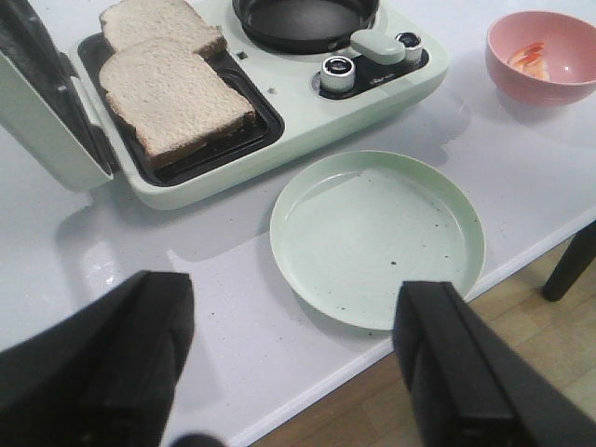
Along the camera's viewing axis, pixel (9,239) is 0.424 meters out.
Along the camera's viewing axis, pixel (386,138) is 0.492 meters out.
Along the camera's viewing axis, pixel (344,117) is 0.432 meters out.
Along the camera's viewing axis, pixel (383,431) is 1.019 meters out.
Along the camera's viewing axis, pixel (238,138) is 0.420 meters out.
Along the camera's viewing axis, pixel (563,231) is 0.419 meters out.
